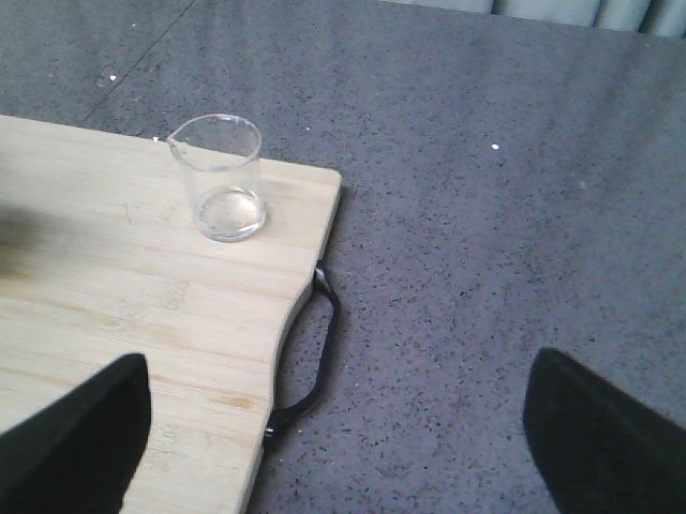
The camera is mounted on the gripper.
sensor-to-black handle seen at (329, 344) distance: 28 cm
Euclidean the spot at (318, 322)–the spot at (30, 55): 39 cm
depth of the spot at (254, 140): 29 cm
